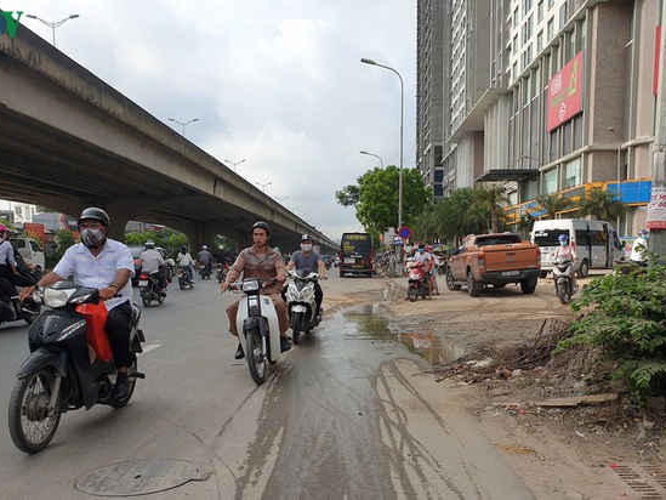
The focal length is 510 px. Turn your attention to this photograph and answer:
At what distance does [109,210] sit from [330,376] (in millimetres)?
31864

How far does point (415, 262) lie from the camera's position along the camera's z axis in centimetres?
1449

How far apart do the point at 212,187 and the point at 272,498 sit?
3075 centimetres

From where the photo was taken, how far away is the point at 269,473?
3352 mm

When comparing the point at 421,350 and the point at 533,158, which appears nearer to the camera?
the point at 421,350

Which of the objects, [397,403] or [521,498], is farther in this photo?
[397,403]

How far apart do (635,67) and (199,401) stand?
40.7 meters

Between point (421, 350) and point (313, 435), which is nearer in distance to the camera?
point (313, 435)

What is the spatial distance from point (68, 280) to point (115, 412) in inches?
49.5

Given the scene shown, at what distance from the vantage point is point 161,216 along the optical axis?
51050 mm

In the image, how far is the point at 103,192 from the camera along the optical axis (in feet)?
105

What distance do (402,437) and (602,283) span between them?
2311 millimetres

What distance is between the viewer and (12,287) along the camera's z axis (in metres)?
9.29

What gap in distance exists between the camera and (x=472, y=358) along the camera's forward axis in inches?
260

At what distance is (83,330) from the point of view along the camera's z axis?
387 centimetres

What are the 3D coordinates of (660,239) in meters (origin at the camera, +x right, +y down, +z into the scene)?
(3.62, -0.11, 5.63)

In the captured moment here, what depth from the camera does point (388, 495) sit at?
3040mm

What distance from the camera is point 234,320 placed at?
19.9ft

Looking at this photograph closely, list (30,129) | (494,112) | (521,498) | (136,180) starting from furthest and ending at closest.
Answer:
(494,112)
(136,180)
(30,129)
(521,498)

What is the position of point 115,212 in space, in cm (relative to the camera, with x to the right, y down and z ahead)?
(-1404, -239, 3347)

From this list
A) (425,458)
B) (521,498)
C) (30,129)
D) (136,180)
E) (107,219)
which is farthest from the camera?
(136,180)

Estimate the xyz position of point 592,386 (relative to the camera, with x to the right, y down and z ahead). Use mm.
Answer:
(2348, 1234, 4612)

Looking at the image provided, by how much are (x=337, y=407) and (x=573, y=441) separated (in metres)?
1.99
